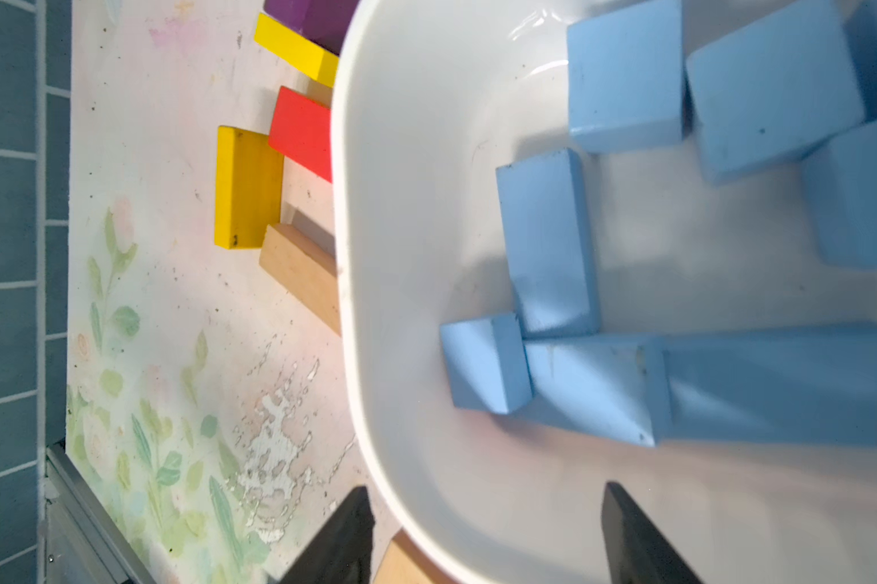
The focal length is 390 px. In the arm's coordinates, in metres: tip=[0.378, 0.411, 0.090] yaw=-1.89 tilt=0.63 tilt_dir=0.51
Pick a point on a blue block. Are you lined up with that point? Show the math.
Blue block: pixel (775, 92)
Where the gripper would land if it went straight down: (541, 429)
Offset right in the picture ≈ 0.061 m
Offset up in the picture ≈ 0.093 m
Picture right, in the arm's axes = (cos(yaw), sin(yaw)) = (cos(-1.89), sin(-1.89)) = (-0.314, -0.949)
Picture up, in the arm's axes = (-sin(yaw), cos(yaw)) = (0.949, -0.314)
Move = offset right × picture right + offset up × picture up = 0.061 × (-0.314, -0.949) + 0.093 × (0.949, -0.314) = (0.069, -0.087) m
Target = tip + move = (0.378, 0.411) + (0.069, -0.087) = (0.447, 0.324) m
Distance to move = √(0.069² + (-0.087)²) = 0.111 m
Lined up (within 0.02 m)? 0.111 ≥ 0.02, so no
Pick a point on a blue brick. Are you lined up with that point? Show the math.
Blue brick: pixel (542, 190)
Where the gripper would land if it went straight down: (541, 429)
Offset right in the picture ≈ -0.001 m
Offset up in the picture ≈ 0.077 m
Picture right, in the arm's axes = (cos(yaw), sin(yaw)) = (cos(-1.89), sin(-1.89)) = (-0.314, -0.949)
Picture up, in the arm's axes = (-sin(yaw), cos(yaw)) = (0.949, -0.314)
Move = offset right × picture right + offset up × picture up = -0.001 × (-0.314, -0.949) + 0.077 × (0.949, -0.314) = (0.073, -0.023) m
Target = tip + move = (0.378, 0.411) + (0.073, -0.023) = (0.451, 0.388) m
Distance to move = √(0.073² + (-0.023)²) = 0.077 m
Lined up (within 0.02 m)? 0.077 ≥ 0.02, so no
